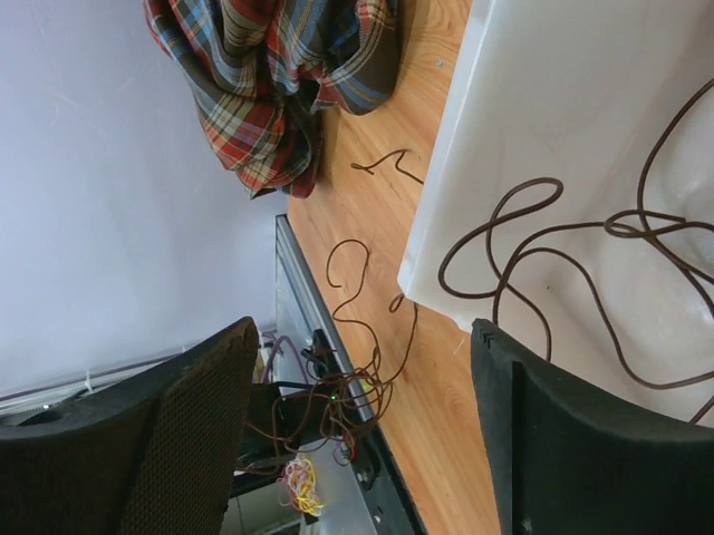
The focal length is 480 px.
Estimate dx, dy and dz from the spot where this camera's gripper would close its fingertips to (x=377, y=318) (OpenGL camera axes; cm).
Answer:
(1.7, -2.8, -29.4)

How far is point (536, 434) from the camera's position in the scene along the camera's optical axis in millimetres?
82

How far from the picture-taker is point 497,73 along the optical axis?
0.12 meters

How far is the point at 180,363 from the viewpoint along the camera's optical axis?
0.10 metres

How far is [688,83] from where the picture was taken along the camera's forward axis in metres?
0.14

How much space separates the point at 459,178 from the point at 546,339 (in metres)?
0.10

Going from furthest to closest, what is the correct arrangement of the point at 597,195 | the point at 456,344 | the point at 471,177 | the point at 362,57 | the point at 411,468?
1. the point at 411,468
2. the point at 456,344
3. the point at 362,57
4. the point at 597,195
5. the point at 471,177

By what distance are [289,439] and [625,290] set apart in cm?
43.3

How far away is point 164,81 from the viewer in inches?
21.74

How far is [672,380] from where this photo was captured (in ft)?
0.55

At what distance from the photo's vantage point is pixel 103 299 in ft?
2.49

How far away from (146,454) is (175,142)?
0.60 meters

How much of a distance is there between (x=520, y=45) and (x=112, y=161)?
59.7 cm

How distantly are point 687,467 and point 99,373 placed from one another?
981 millimetres

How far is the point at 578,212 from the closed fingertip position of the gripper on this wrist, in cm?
10.0

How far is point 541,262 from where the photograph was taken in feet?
0.65

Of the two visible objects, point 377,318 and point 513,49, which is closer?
point 513,49

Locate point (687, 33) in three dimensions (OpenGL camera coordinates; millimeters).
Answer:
(98, 69, -135)

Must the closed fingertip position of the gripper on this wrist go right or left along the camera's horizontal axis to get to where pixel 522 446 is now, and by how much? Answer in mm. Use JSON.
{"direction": "right", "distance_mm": 29}

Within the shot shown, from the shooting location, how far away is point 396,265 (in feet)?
1.25

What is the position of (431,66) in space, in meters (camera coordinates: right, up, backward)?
(0.044, 0.119, -0.280)

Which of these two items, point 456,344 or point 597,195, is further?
point 456,344

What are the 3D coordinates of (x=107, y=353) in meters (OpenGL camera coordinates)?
(-0.430, -0.150, -0.854)

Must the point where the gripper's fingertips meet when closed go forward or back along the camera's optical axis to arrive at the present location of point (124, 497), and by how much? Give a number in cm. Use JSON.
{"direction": "back", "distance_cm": 7.7}

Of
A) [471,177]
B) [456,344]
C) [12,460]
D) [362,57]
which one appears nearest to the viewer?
[12,460]

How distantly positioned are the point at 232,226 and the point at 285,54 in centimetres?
42.5

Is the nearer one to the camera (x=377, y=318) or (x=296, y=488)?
(x=377, y=318)
